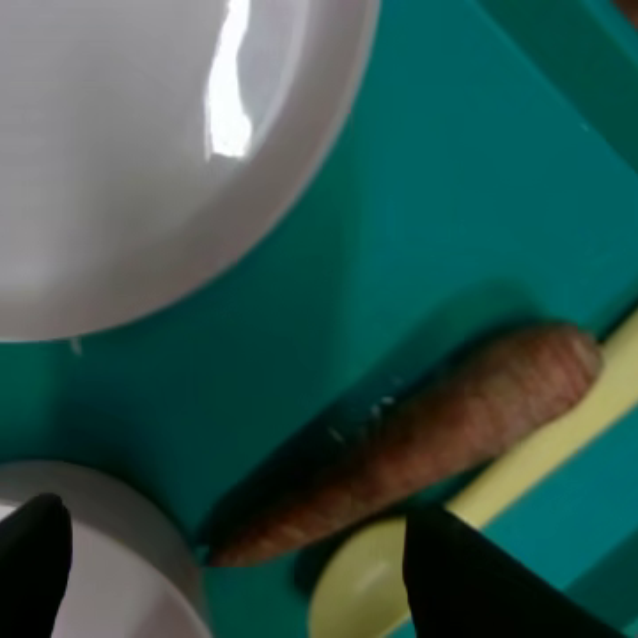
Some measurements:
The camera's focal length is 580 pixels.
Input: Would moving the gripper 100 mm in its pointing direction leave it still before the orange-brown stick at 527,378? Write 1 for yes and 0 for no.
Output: 0
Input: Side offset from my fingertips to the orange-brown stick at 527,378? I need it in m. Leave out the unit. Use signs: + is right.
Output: 0.074
